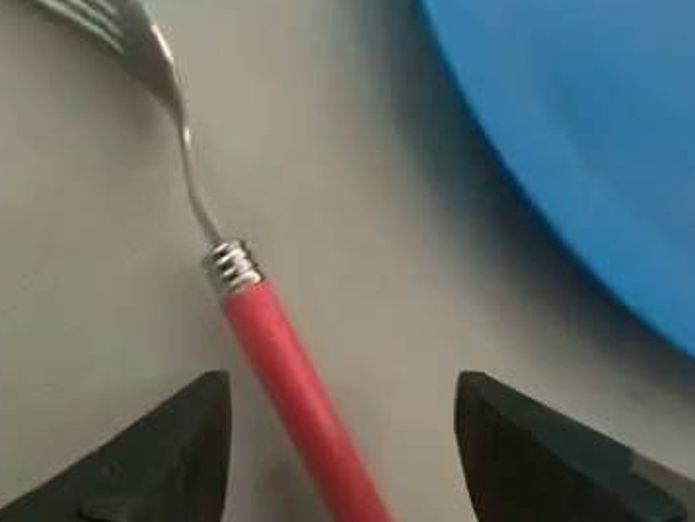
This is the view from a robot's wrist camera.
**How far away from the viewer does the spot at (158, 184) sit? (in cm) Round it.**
Approximately 12 cm.

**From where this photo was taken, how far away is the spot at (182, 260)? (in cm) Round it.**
Approximately 12 cm.

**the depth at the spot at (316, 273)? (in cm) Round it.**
Approximately 13 cm.

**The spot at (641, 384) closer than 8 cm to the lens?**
No.

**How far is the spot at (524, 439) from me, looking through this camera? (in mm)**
Approximately 82 mm.

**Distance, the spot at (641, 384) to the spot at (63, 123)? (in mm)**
Approximately 138 mm.

